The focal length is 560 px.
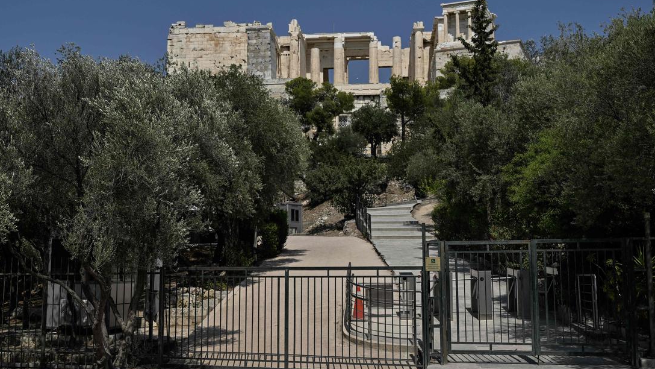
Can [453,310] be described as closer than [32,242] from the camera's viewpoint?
No

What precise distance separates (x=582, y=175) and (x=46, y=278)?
26.4 ft

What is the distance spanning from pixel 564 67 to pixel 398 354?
8.05m

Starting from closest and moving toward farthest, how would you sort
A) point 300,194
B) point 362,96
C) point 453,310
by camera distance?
point 453,310, point 300,194, point 362,96

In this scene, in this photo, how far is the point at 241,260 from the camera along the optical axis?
17.2 metres

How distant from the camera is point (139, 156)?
6.94 m

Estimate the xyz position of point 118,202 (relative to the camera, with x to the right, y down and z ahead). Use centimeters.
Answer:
(-260, 22, 689)

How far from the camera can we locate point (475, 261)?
19427 mm

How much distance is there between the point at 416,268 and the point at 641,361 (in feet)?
10.1

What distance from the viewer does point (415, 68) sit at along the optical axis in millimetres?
69454

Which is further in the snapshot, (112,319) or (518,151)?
(518,151)

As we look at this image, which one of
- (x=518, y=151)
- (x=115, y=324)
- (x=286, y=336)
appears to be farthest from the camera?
(x=518, y=151)

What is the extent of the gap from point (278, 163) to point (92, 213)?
442 inches

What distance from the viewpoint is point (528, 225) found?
14.4m

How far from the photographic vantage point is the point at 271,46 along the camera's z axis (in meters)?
61.5

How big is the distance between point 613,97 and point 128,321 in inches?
299

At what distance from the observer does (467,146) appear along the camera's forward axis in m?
18.3

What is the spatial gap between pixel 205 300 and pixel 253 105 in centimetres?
667

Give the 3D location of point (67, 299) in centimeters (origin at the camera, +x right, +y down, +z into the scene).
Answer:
(-438, 193, 930)

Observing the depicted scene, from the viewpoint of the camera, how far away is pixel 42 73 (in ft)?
26.1

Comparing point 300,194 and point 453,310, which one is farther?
point 300,194

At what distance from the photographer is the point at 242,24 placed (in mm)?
62302

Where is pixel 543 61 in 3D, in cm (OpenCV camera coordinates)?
(935, -532, 2427)
